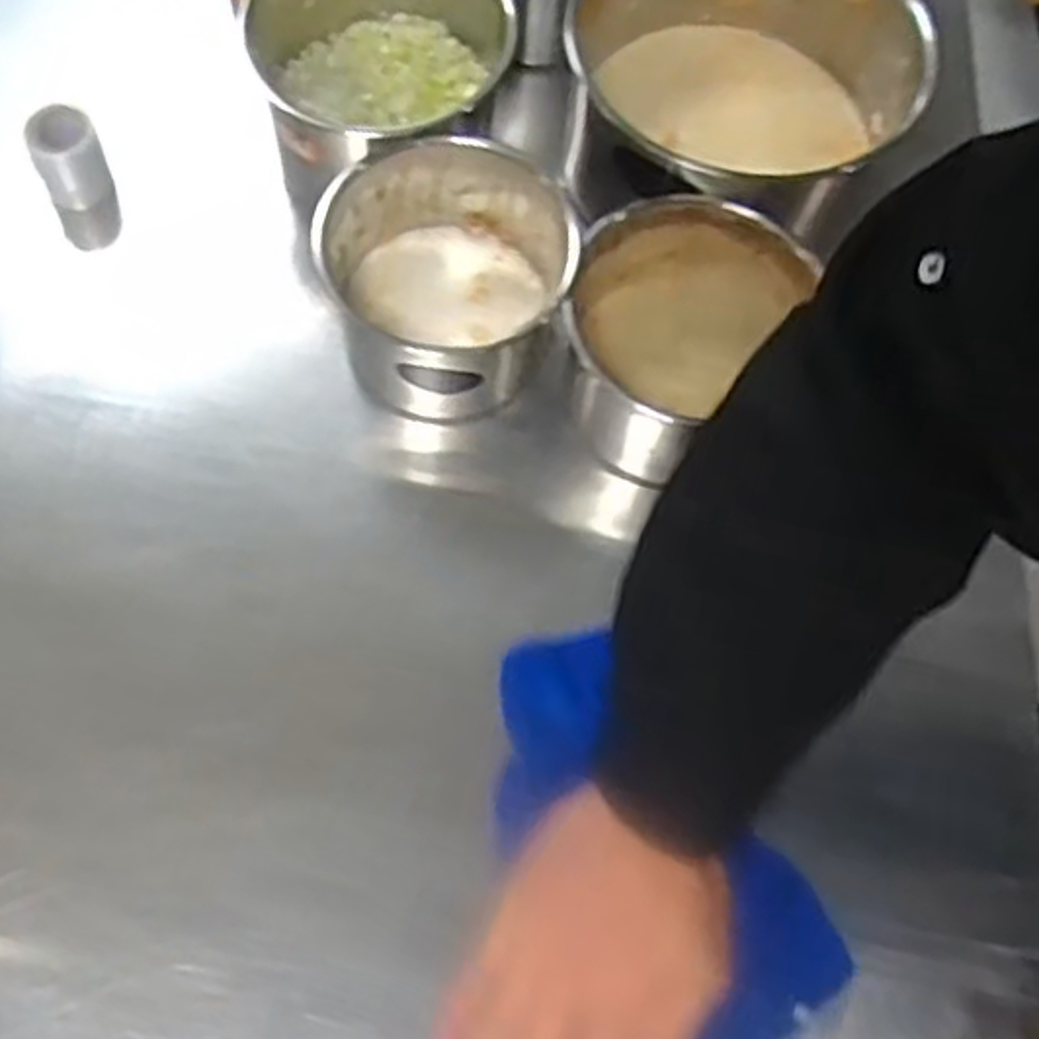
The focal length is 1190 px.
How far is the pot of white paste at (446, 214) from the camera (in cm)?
65.6
